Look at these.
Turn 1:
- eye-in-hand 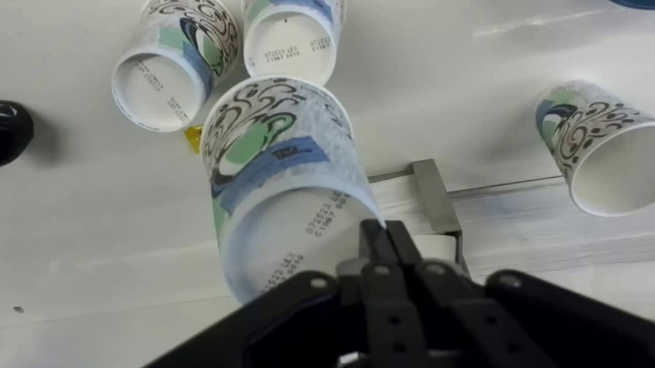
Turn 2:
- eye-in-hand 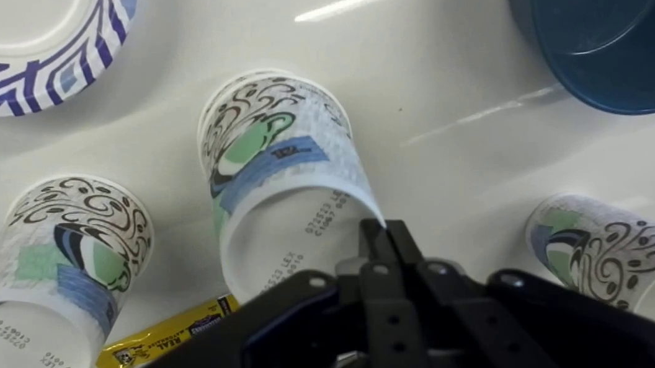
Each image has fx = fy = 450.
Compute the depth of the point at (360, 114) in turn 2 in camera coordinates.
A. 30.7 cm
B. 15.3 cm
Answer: A
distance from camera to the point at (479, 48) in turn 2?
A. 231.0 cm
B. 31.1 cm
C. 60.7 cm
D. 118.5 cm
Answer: B
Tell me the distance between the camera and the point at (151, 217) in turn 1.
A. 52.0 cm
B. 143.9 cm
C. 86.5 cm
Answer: A
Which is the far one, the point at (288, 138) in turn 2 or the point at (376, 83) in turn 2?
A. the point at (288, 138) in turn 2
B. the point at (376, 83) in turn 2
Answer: B
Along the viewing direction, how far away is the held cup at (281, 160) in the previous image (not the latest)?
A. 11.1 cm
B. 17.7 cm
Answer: B
